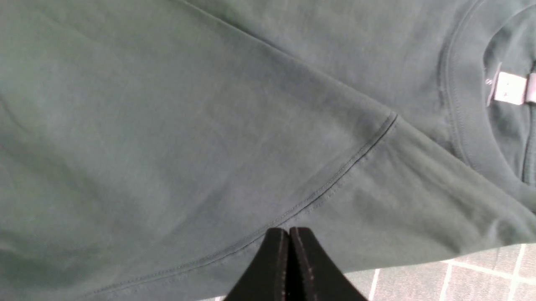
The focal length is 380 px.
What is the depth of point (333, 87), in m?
0.25
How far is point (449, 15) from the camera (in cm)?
25.8
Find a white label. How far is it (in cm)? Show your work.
Pixel: (508, 88)
Edges: (508, 102), (514, 75)
Span in the image = √((514 - 508)² + (102 - 75)²) = 28 px
Physical span ≈ 2.0 cm
Distance = focal length · physical span / span in the image = 380 · 2.0 / 28 = 27.1 cm
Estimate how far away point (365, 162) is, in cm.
24.8
